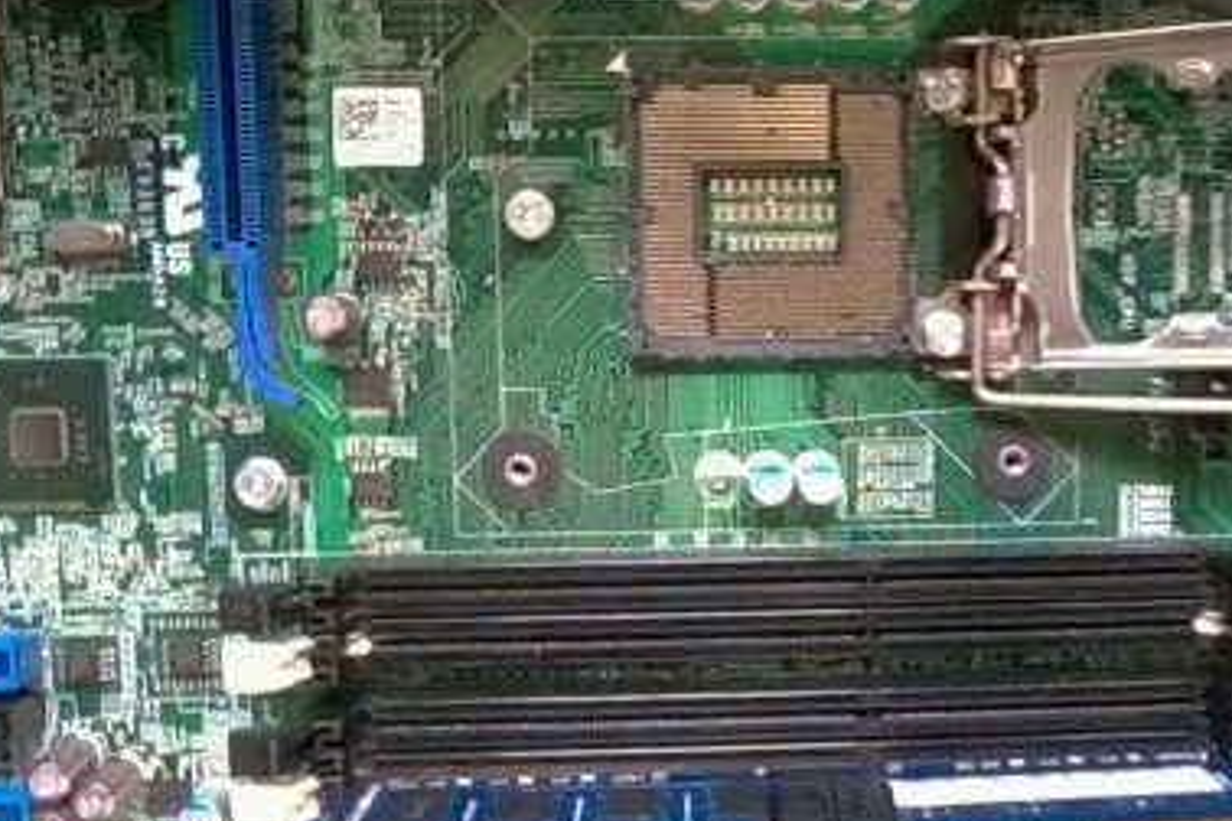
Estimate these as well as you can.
camera range to the CPU socket at pixel (770, 210) - 7.6 inches
width (the CPU socket at pixel (770, 210)) - 1.6 inches
the ram at pixel (643, 812) depth - 7.1 inches
range to the white latches at pixel (272, 806) - 7.1 inches
